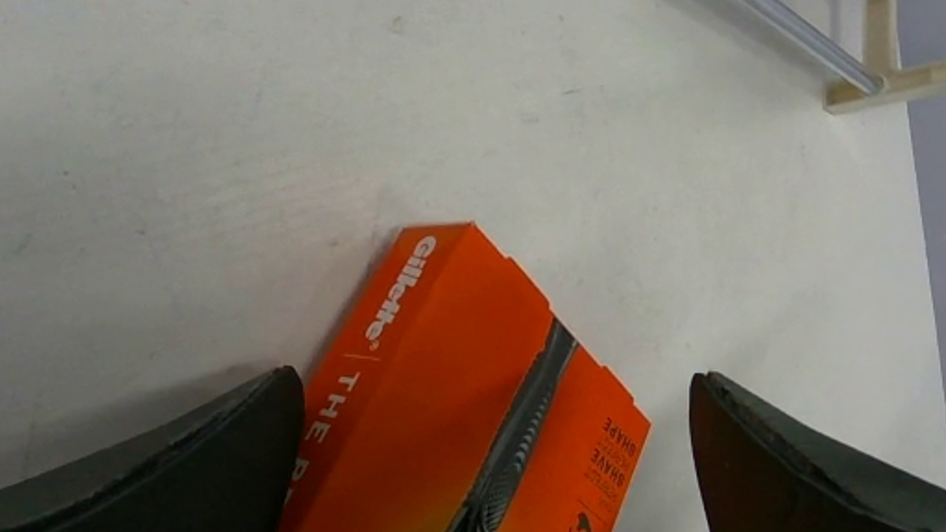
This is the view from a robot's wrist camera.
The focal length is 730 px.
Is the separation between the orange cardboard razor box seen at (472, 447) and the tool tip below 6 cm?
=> yep
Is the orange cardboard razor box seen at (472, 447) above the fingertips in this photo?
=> nope
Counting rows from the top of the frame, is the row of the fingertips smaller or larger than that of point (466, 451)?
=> smaller
